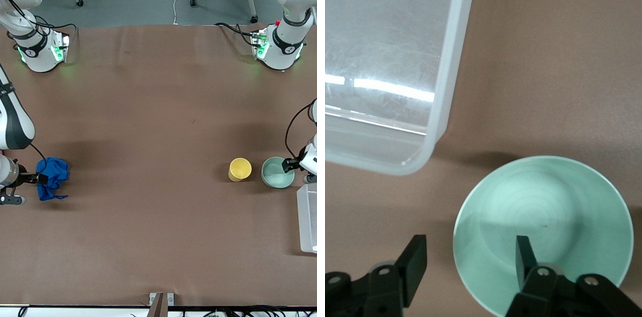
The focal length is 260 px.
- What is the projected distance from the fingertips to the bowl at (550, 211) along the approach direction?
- 4.9 cm
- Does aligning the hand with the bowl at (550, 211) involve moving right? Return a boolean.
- true
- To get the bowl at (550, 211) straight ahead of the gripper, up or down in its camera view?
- up
